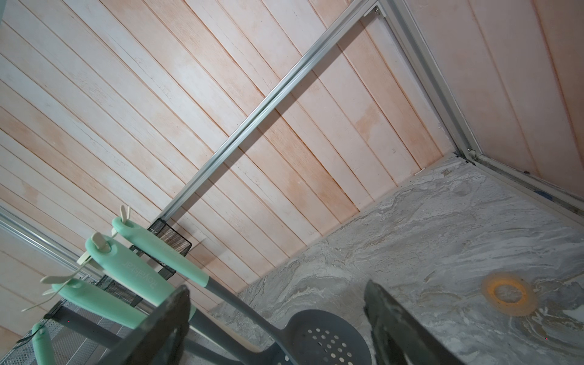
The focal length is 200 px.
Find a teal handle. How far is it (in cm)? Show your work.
Pixel: (132, 231)
Edge pixels: (113, 219), (207, 282)
Apparent size = sqrt((207 - 113)^2 + (282 - 219)^2) = 113 px
Physical size: about 10.9 cm
Distance from the camera = focal length * physical size / apparent size = 200 * 10.9 / 113 = 19.3 cm
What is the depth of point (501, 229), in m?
0.326
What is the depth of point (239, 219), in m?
0.676
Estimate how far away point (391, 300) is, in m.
0.080
